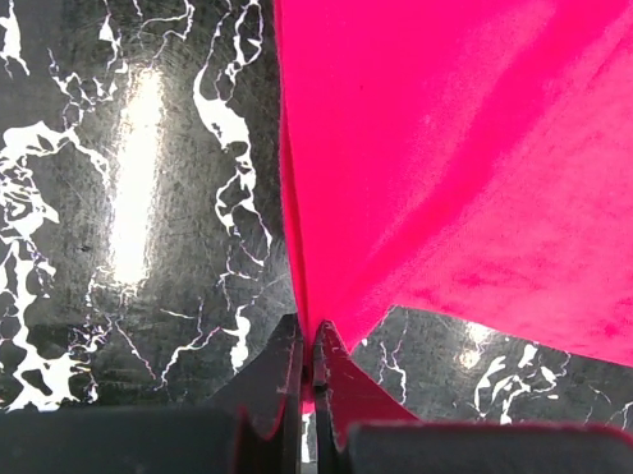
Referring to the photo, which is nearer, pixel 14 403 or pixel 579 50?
pixel 579 50

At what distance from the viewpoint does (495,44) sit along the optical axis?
0.699 ft

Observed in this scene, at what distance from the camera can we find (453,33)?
21.0 cm

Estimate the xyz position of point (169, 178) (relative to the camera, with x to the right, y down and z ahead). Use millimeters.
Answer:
(-65, -26, 221)

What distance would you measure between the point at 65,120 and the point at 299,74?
0.10 meters

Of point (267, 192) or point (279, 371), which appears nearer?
point (279, 371)

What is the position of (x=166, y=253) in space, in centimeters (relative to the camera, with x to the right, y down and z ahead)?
(-6.9, 0.8, 23.2)

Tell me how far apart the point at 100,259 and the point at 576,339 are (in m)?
0.25

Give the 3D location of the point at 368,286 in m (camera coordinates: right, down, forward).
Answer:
(0.024, 0.023, 0.226)

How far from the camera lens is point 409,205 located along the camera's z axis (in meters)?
0.23

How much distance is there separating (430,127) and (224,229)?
0.339ft

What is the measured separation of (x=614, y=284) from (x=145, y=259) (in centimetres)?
23.7

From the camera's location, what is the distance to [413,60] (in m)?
0.21

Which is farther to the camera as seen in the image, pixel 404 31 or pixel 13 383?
pixel 13 383

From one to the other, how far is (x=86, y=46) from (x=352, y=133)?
0.11 meters

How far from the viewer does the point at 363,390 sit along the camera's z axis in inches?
3.53

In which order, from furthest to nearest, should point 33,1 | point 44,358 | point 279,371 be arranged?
point 44,358, point 33,1, point 279,371

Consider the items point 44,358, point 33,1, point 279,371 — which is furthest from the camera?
point 44,358

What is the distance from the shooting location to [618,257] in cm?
25.3

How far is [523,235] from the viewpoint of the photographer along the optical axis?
24.6 centimetres

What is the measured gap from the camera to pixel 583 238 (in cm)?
24.9

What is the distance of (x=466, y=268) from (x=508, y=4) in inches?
4.64

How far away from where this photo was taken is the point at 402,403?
0.08 meters
